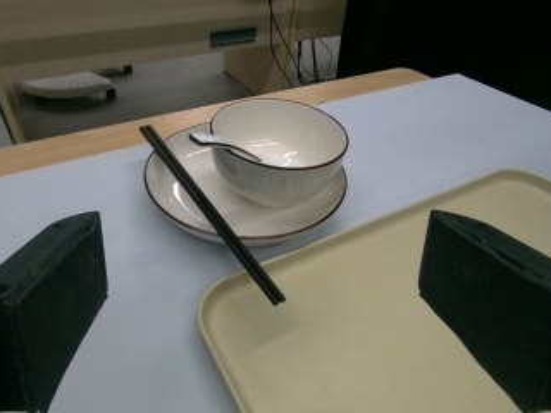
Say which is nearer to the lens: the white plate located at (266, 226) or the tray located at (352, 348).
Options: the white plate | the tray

the tray

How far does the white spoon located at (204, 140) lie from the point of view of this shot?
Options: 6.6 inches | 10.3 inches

10.3 inches

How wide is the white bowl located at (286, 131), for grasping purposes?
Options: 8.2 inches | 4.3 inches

4.3 inches

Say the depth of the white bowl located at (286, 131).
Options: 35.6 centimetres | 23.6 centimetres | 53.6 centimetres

35.6 centimetres

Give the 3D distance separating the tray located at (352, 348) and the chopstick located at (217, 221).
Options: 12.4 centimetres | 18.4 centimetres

12.4 centimetres

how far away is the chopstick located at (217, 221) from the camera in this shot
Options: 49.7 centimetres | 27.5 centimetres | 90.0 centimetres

27.5 centimetres

